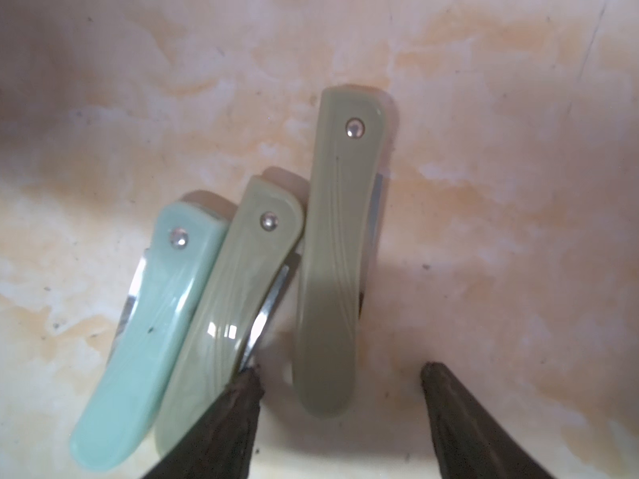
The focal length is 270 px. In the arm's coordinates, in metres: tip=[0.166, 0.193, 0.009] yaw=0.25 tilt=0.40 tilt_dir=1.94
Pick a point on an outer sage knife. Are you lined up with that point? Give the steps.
Outer sage knife: pixel (340, 248)
Spot straight below the gripper: (338, 390)
Gap right in the image ≈ 0.001 m
Gap up in the image ≈ 0.047 m
Image right, in the arm's axes = (cos(yaw), sin(yaw)) = (cos(0.25), sin(0.25)) = (0.969, 0.247)
Image up, in the arm's axes = (-sin(yaw), cos(yaw)) = (-0.247, 0.969)
Move = gap right · image right + gap up · image up = 0.001 · (0.969, 0.247) + 0.047 · (-0.247, 0.969) = (-0.011, 0.046) m
Target = tip + move = (0.166, 0.193) + (-0.011, 0.046) = (0.155, 0.239) m
Length of the move = √((-0.011)² + 0.046²) = 0.047 m
Lined up (within 0.02 m)? 0.047 ≥ 0.02, so no
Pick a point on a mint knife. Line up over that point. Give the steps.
Mint knife: pixel (145, 331)
Spot straight below the gripper: (338, 390)
Gap right in the image ≈ -0.064 m
Gap up in the image ≈ 0.020 m
Image right, in the arm's axes = (cos(yaw), sin(yaw)) = (cos(0.25), sin(0.25)) = (0.969, 0.247)
Image up, in the arm's axes = (-sin(yaw), cos(yaw)) = (-0.247, 0.969)
Move = gap right · image right + gap up · image up = -0.064 · (0.969, 0.247) + 0.020 · (-0.247, 0.969) = (-0.067, 0.004) m
Target = tip + move = (0.166, 0.193) + (-0.067, 0.004) = (0.099, 0.197) m
Length of the move = √((-0.067)² + 0.004²) = 0.067 m
Lined up already (within 0.02 m)? 0.067 ≥ 0.02, so no
